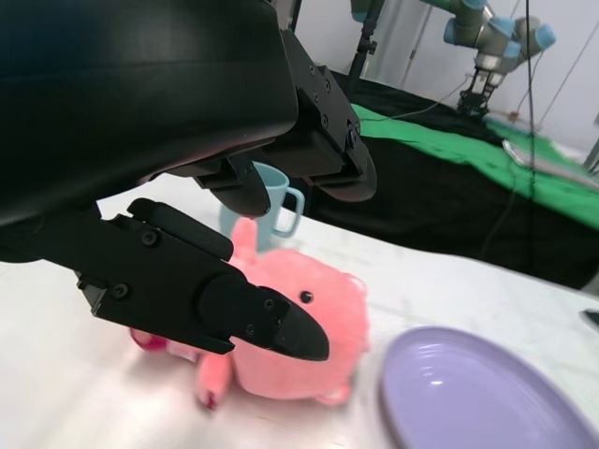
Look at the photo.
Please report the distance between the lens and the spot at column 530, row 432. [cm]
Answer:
33.4
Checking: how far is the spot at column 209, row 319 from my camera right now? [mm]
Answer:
91
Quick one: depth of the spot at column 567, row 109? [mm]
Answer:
1775
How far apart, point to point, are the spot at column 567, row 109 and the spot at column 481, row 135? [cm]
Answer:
105.7
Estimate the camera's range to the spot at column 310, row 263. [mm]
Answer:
307
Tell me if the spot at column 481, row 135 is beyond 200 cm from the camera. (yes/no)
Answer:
No.
